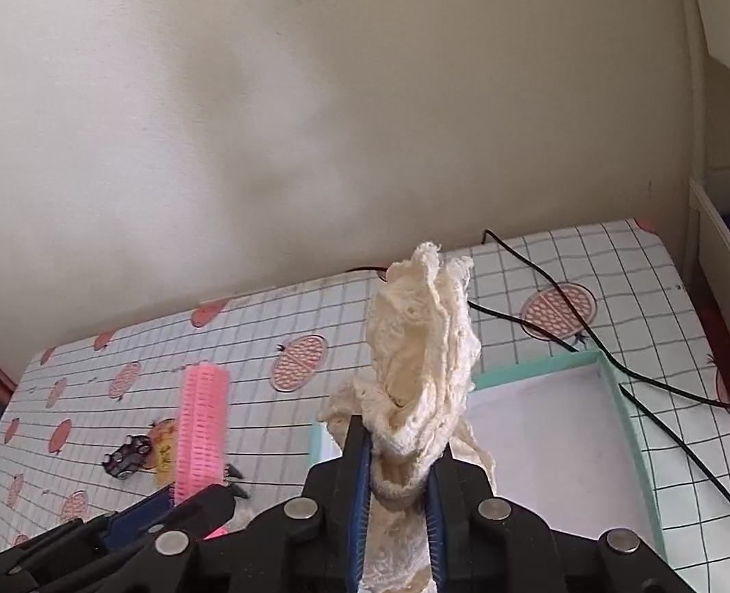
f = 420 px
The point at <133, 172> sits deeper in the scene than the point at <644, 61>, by 213 millimeters.
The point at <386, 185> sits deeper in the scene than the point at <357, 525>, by 419 millimeters.
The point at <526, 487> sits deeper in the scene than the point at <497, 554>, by 185 millimeters.
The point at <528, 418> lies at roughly 285 millimeters from the camera.
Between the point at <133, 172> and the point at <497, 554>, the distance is 626 millimeters.
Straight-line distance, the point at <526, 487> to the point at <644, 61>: 418 millimeters.
